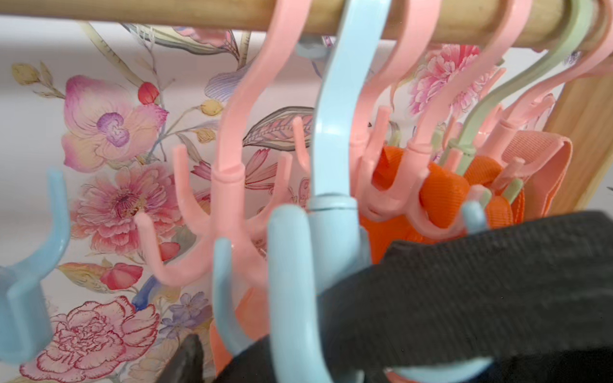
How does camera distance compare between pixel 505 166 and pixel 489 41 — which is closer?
pixel 489 41

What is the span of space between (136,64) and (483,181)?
27.1cm

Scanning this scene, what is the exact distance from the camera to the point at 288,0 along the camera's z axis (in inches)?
2.76

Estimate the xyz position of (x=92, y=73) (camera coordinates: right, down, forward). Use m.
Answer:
(-0.174, -0.089, 0.241)

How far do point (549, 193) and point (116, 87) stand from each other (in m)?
0.35

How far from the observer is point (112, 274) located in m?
0.35

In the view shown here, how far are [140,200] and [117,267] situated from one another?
0.09m

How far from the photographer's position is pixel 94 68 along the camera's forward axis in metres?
0.24

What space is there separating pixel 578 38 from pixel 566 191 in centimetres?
18.6

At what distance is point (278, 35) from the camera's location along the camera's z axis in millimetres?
75

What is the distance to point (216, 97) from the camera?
0.980 feet

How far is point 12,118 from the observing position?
0.23m

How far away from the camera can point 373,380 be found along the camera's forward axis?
78 mm

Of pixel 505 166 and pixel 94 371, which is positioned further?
pixel 94 371

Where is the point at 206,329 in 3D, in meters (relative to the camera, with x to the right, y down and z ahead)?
(-0.146, 0.183, 0.467)

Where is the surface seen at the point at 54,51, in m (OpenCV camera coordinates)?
(-0.192, -0.100, 0.222)

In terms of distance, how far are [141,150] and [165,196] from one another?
0.06 meters

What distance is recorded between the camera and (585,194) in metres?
0.28

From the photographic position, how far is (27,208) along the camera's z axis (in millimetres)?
273

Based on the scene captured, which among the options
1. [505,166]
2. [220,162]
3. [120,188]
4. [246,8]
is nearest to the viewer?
[246,8]

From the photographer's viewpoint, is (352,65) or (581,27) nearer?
(352,65)

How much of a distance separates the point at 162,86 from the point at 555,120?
33.0 cm

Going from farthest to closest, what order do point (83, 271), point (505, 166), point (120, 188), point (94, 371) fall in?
point (94, 371) > point (83, 271) > point (120, 188) > point (505, 166)
